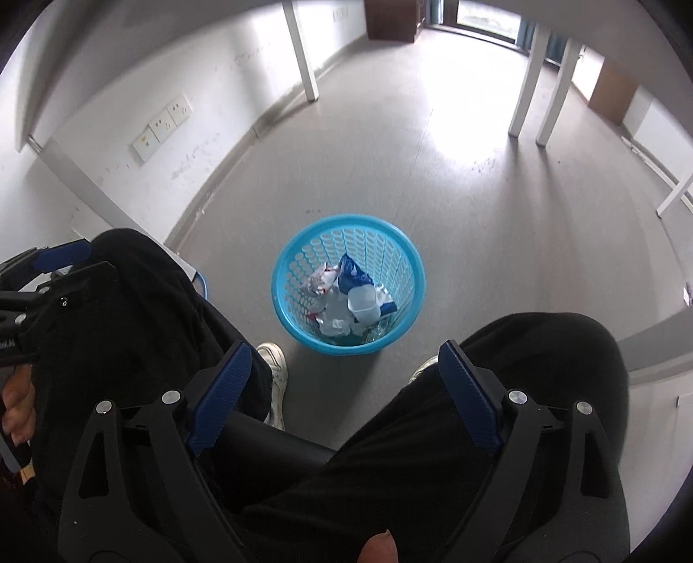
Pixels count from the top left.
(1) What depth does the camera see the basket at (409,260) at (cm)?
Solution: 47.0 cm
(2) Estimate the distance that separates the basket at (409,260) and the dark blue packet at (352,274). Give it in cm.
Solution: 14.6 cm
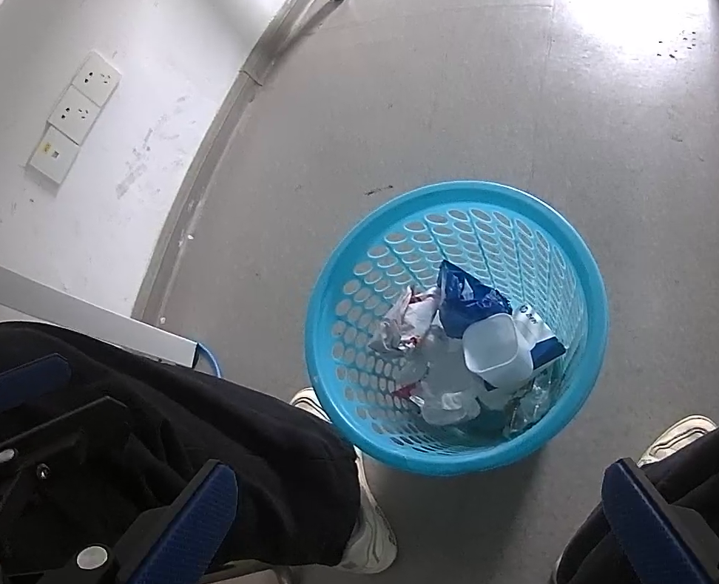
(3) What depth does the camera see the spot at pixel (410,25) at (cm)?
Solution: 94.0 cm
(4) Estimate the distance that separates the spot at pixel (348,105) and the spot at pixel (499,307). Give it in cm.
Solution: 62.0 cm
